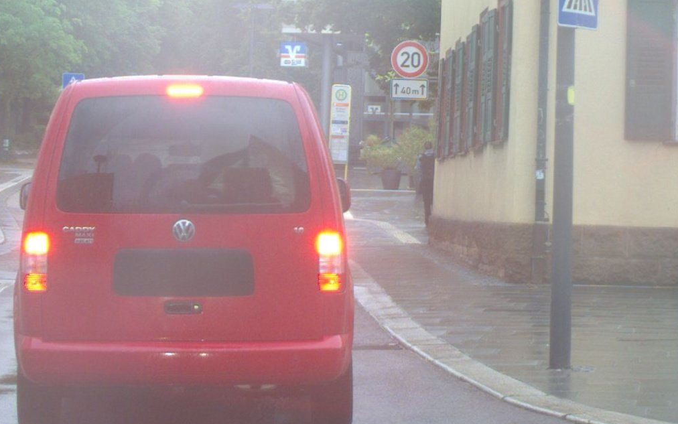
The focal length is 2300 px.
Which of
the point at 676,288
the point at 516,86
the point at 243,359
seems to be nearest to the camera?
the point at 243,359

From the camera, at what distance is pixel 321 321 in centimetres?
1118

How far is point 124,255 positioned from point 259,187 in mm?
730

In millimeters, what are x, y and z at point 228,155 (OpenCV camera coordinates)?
(-536, -271, 11068)

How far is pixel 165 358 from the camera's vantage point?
11.0 metres

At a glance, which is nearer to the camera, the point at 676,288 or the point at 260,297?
the point at 260,297

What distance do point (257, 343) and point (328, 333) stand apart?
350 mm

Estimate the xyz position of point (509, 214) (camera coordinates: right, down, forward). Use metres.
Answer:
(2.00, 0.03, 26.82)

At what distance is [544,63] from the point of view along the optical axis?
2431 cm

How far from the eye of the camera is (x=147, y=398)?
36.7 feet

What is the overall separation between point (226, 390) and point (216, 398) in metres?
0.89

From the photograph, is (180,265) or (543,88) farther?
(543,88)

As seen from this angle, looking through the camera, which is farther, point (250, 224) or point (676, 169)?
point (676, 169)

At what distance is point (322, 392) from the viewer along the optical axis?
1117cm

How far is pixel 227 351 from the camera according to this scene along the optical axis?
11.1 metres

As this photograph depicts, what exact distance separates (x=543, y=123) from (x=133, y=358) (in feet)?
45.0

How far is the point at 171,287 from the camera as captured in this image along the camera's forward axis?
11067mm

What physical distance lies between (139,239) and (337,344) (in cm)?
109

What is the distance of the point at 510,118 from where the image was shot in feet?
87.6

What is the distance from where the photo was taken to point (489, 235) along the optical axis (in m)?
28.5

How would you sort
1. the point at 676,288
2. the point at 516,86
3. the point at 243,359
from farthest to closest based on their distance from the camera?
the point at 516,86 → the point at 676,288 → the point at 243,359

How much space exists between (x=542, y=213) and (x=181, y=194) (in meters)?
13.5

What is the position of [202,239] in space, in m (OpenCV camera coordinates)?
(-0.65, 0.13, 11.06)
